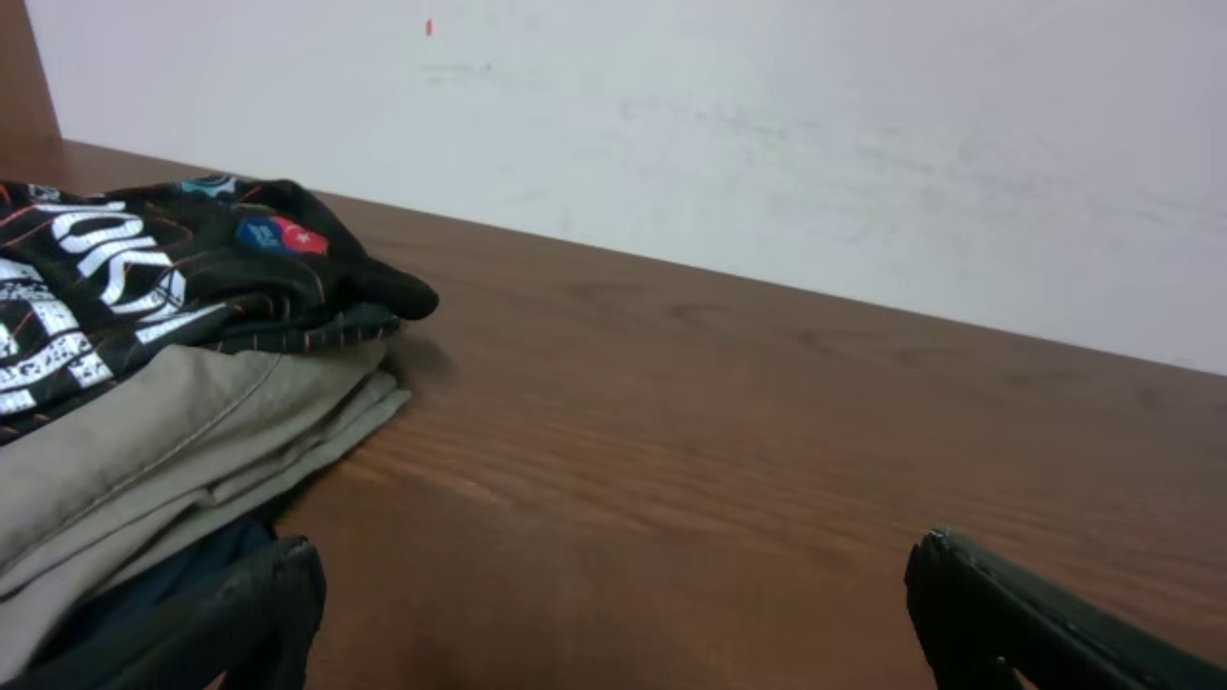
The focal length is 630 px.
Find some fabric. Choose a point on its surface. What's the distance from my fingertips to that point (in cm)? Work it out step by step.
Where the fingertips would meet: pixel (612, 566), depth ≈ 9.5 cm
Fabric: pixel (219, 424), depth ≈ 24.0 cm
Ahead = object depth - fingertip depth = 24.0 - 9.5 = 14.5 cm
Right of the fingertips ≈ -15.4 cm
Down from the fingertips ≈ -0.3 cm
Straight-line distance = √(ahead² + right² + down²) = √(14.5² + (-15.4)² + (-0.3)²) = 21.2 cm
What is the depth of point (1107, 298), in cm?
59.9
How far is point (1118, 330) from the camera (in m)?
0.61
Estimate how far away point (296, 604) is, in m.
0.09
